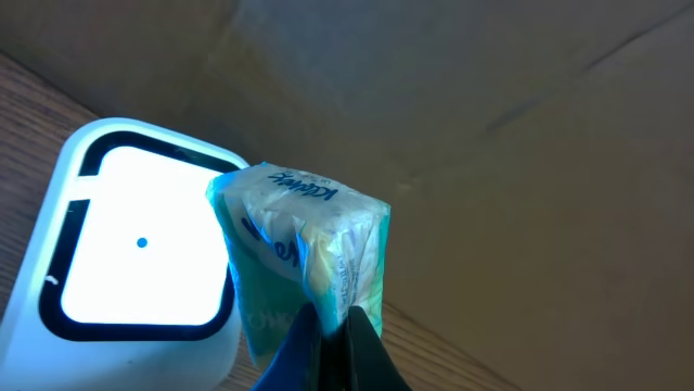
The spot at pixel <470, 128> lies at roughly 0.205 metres from the camera.
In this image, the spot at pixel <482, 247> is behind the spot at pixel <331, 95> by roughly 0.058 metres.
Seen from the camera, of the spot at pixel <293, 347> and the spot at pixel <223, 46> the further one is the spot at pixel <223, 46>.
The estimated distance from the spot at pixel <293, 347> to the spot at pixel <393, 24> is 0.161 metres.
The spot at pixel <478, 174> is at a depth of 0.224 metres.
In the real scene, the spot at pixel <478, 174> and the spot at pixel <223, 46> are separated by 0.173 metres, point to point.
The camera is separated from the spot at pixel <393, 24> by 0.176 metres.
